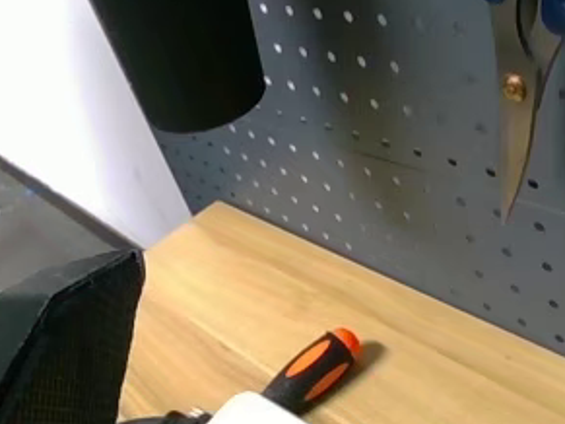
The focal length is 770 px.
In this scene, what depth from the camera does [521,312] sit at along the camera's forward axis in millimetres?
395

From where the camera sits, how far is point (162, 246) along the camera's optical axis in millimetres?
633

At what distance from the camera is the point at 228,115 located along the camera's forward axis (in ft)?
1.298

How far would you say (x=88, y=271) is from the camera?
0.088 meters

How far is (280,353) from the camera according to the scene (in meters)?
0.471

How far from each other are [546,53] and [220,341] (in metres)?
0.316

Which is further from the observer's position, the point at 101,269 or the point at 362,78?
the point at 362,78

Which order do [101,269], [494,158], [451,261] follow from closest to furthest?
[101,269], [494,158], [451,261]

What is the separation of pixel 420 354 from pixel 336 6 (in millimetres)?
195

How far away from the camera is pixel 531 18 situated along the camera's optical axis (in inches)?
9.64

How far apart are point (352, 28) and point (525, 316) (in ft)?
0.570

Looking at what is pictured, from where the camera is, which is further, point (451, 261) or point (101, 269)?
point (451, 261)

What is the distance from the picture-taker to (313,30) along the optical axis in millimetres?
408

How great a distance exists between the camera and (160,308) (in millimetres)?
561

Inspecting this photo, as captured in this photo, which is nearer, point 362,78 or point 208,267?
point 362,78

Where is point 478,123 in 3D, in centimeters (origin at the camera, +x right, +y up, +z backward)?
(9.1, 4.1, -34.8)

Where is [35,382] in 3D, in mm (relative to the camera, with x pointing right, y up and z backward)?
(-22, -15, -70)

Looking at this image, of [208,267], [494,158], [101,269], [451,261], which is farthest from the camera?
[208,267]

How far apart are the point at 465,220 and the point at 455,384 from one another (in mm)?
87

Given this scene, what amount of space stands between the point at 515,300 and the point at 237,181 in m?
0.282

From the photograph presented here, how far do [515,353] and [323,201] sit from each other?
17.4 centimetres

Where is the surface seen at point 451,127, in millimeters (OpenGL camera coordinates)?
(82, 41, -367)

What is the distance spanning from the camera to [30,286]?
0.275ft
